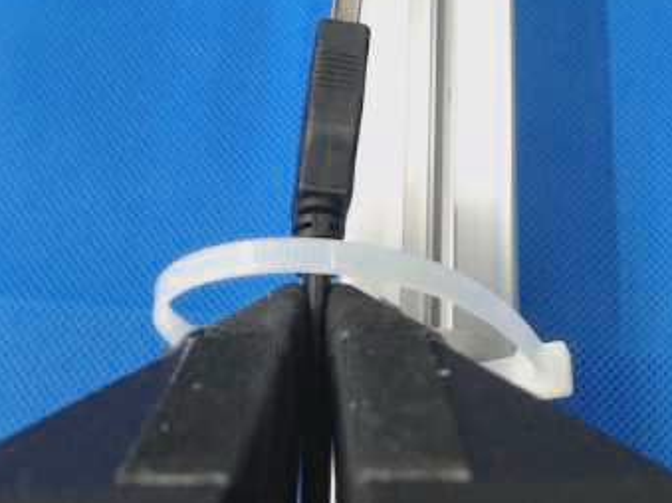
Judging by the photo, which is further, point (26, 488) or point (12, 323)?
point (12, 323)

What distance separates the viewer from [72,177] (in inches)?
10.12

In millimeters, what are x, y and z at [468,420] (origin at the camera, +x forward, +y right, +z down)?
(94, 10, 12)

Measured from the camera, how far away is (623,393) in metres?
0.23

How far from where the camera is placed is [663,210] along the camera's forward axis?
0.826ft

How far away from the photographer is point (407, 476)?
8.2cm

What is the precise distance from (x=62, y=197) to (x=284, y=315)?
0.13 m

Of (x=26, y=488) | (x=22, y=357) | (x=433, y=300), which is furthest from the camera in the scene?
(x=22, y=357)

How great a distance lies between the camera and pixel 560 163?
0.26 meters

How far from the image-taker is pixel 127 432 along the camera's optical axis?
0.09 m

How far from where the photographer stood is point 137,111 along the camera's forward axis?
26.4 cm

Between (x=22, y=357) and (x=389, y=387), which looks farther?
(x=22, y=357)

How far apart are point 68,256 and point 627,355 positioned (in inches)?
4.24

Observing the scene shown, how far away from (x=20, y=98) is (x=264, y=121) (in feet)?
0.17

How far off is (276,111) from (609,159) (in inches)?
2.66

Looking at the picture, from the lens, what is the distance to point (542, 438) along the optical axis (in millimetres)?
90

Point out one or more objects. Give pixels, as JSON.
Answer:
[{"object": "wire", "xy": [336, 113]}]

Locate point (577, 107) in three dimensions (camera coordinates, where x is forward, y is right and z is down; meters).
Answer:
(0.263, 0.049, -0.029)
